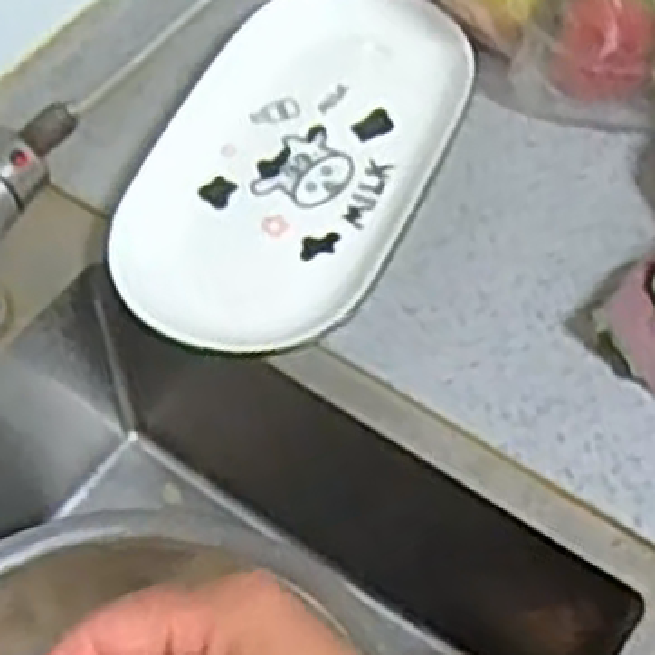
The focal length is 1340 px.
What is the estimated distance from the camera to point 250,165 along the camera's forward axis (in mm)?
779

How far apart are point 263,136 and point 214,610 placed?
455 millimetres

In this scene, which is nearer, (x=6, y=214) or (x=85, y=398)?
(x=6, y=214)

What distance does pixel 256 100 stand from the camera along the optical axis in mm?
806

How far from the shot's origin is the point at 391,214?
0.757 m

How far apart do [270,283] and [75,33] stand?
20.3 centimetres

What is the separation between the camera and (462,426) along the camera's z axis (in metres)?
0.688

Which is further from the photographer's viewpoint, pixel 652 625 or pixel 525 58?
pixel 525 58

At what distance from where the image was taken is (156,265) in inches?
28.44

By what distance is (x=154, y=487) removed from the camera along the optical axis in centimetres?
85.5

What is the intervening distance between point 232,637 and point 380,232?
403 mm

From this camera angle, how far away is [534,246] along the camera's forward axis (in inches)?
29.59

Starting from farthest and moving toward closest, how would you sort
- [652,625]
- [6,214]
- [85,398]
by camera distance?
[85,398] > [6,214] > [652,625]

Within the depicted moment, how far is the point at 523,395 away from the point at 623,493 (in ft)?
0.238

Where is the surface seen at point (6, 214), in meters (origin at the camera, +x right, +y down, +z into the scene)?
(-0.165, -0.058, 0.692)

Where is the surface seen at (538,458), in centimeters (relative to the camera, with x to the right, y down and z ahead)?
(10.7, 6.6, 67.7)

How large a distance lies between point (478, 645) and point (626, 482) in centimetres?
16.8

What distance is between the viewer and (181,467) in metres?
0.860

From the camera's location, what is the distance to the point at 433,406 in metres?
0.693

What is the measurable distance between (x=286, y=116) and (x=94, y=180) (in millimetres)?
120

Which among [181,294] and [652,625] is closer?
[652,625]

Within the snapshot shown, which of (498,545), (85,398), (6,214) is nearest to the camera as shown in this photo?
(6,214)

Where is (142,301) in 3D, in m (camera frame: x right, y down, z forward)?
(-0.097, -0.014, 0.700)
